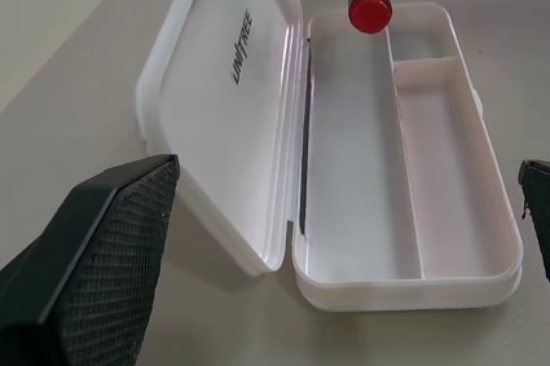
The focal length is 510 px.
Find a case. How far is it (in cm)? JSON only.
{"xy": [324, 127], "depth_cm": 24.6}
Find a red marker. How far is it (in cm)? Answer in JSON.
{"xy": [370, 8], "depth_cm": 24.4}
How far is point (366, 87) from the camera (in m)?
0.263
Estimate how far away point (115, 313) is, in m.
0.071
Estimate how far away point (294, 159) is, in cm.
22.2
